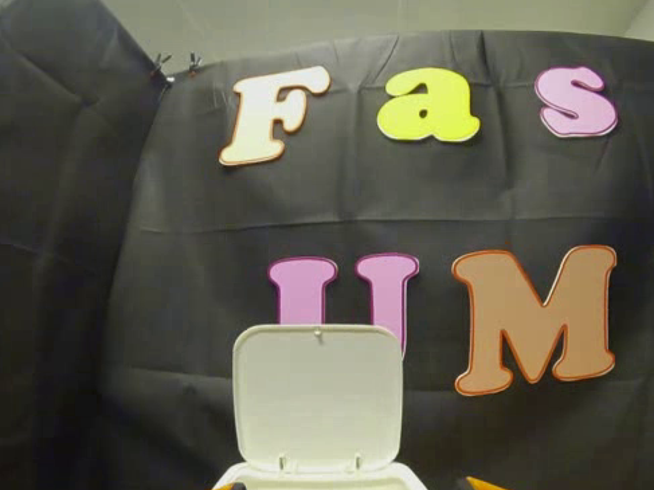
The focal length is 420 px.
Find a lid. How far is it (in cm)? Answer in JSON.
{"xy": [316, 372], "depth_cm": 45.7}
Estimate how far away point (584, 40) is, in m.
0.821
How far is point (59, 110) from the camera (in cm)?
62.4
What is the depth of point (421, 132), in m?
0.880
